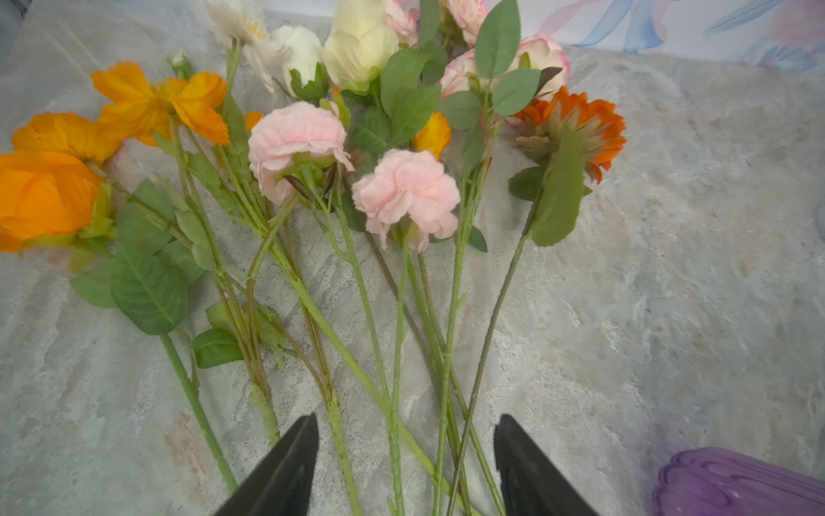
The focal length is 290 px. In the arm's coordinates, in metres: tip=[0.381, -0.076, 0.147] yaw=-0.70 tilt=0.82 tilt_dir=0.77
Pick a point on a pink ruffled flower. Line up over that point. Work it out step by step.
Pink ruffled flower: pixel (408, 185)
Where the gripper would land: (383, 402)
Error right in the picture ≈ 0.010 m
Error up in the picture ≈ 0.130 m
Picture right, in the arm's axes = (cos(yaw), sin(yaw)) = (cos(-0.70), sin(-0.70)) = (0.765, -0.644)
Picture up, in the arm's axes = (-sin(yaw), cos(yaw)) = (0.644, 0.765)
Move = error right × picture right + error up × picture up = 0.010 × (0.765, -0.644) + 0.130 × (0.644, 0.765) = (0.091, 0.093) m
New position = tip + move = (0.381, -0.076) + (0.091, 0.093) = (0.472, 0.017) m
Distance to move = √(0.091² + 0.093²) = 0.130 m
Already lined up (within 0.02 m)? 0.130 ≥ 0.02, so no
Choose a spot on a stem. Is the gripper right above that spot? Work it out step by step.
Stem: pixel (187, 385)
Where the gripper would land: (383, 402)
Error right in the picture ≈ -0.137 m
Error up in the picture ≈ 0.012 m
Picture right, in the arm's axes = (cos(yaw), sin(yaw)) = (cos(-0.70), sin(-0.70)) = (0.765, -0.644)
Picture up, in the arm's axes = (-sin(yaw), cos(yaw)) = (0.644, 0.765)
Move = error right × picture right + error up × picture up = -0.137 × (0.765, -0.644) + 0.012 × (0.644, 0.765) = (-0.097, 0.097) m
New position = tip + move = (0.381, -0.076) + (-0.097, 0.097) = (0.284, 0.021) m
Distance to move = √((-0.097)² + 0.097²) = 0.137 m
Lined up (within 0.02 m)? 0.137 ≥ 0.02, so no
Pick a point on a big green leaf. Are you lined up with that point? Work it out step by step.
Big green leaf: pixel (147, 285)
Where the gripper would land: (383, 402)
Error right in the picture ≈ -0.169 m
Error up in the picture ≈ 0.075 m
Picture right, in the arm's axes = (cos(yaw), sin(yaw)) = (cos(-0.70), sin(-0.70)) = (0.765, -0.644)
Picture up, in the arm's axes = (-sin(yaw), cos(yaw)) = (0.644, 0.765)
Move = error right × picture right + error up × picture up = -0.169 × (0.765, -0.644) + 0.075 × (0.644, 0.765) = (-0.081, 0.166) m
New position = tip + move = (0.381, -0.076) + (-0.081, 0.166) = (0.300, 0.090) m
Distance to move = √((-0.081)² + 0.166²) = 0.185 m
Lined up (within 0.02 m)? 0.185 ≥ 0.02, so no
